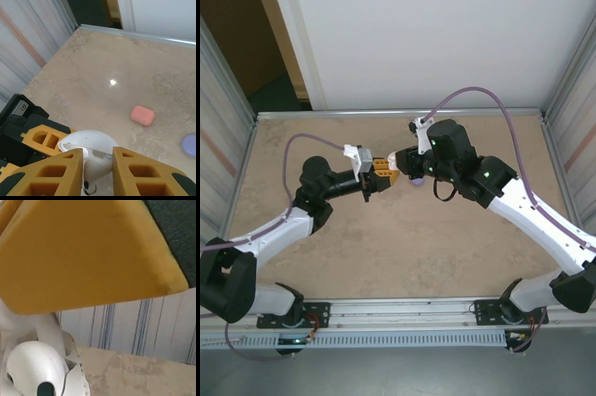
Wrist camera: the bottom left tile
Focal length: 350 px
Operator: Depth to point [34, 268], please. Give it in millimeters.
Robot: Depth: 73 millimeters.
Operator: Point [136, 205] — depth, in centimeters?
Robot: Somewhere near 6.6 centimeters.
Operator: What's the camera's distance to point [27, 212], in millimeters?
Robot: 68 millimeters, roughly.
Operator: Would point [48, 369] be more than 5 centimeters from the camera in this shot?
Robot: Yes.
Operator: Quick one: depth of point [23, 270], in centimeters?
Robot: Close to 7.3 centimeters.
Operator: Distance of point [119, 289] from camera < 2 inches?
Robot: No.
